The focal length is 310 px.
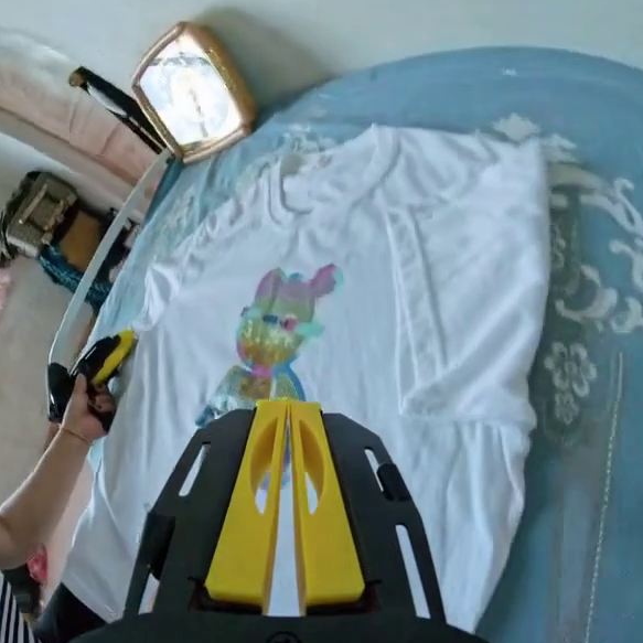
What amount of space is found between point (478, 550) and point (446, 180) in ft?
1.102

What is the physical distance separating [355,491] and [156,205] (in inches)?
43.40

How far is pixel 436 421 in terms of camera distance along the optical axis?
0.683 feet

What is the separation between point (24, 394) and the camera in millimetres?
2025

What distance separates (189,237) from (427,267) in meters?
0.506

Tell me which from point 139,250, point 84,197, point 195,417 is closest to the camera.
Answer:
point 195,417

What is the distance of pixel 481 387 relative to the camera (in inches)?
7.81

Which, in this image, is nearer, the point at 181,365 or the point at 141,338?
the point at 181,365

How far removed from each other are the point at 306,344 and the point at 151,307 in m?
0.411

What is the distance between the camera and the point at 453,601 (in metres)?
0.132

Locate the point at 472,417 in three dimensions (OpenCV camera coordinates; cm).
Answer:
(10.6, 6.0, 19.3)

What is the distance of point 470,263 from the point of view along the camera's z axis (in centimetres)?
25.5

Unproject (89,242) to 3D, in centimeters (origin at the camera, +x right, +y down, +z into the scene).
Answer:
(-165.6, -70.1, 190.3)

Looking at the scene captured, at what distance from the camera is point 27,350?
2045mm

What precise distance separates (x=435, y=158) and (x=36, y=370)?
3360mm

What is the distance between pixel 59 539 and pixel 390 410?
3241mm

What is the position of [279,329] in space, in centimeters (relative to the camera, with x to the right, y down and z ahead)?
(-4.6, 0.8, 33.9)

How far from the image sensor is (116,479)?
37.7 cm

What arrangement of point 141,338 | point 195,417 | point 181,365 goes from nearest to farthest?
point 195,417, point 181,365, point 141,338

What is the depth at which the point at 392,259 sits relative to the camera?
0.992 feet

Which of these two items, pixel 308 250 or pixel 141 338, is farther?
pixel 141 338

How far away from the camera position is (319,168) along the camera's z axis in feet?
1.494

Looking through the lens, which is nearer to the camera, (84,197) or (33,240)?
(33,240)
